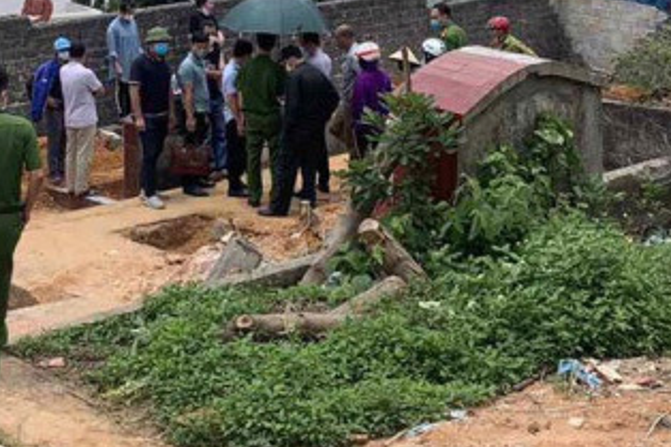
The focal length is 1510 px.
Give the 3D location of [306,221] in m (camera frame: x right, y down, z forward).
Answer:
(-0.22, -0.02, 11.45)

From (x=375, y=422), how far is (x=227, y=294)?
199cm

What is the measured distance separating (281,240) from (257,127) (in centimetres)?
104

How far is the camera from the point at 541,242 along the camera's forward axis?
27.4 feet

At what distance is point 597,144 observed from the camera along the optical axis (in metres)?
10.5

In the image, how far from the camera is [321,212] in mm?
11761

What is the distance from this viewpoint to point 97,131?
1369cm

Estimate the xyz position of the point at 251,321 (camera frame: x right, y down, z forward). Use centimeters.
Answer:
(-43, 50, 769)

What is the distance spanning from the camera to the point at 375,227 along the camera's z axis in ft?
30.0

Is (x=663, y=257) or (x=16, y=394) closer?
(x=16, y=394)

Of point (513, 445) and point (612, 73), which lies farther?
point (612, 73)

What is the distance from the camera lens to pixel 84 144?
41.5 feet

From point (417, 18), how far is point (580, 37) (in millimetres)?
2945

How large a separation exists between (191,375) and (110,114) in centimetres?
847

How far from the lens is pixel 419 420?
6.64 metres

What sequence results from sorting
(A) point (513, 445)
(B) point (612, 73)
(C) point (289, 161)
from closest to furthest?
(A) point (513, 445) < (C) point (289, 161) < (B) point (612, 73)

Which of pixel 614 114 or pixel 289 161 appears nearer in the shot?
pixel 289 161

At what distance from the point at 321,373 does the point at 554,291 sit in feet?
4.61

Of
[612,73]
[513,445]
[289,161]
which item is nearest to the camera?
[513,445]

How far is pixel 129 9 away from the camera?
45.8 ft

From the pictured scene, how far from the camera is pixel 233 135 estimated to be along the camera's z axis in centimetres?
1246

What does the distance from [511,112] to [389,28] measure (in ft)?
26.0

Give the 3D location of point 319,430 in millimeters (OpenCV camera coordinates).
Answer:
(-68, 872, 6429)
